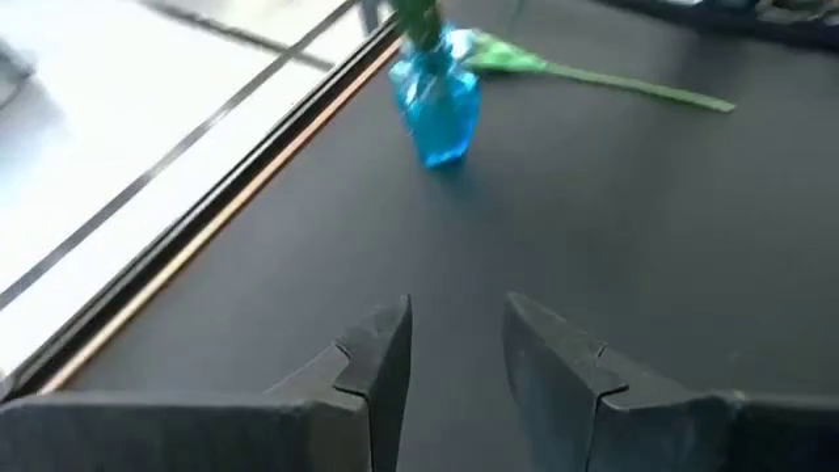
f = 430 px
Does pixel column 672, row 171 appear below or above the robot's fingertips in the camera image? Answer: In the camera image, pixel column 672, row 171 is above the robot's fingertips.
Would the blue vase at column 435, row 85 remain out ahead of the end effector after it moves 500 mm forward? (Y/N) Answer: N
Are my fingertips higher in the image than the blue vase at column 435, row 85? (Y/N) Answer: N.
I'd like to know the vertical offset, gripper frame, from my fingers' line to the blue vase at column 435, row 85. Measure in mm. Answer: Target offset 55 mm up.
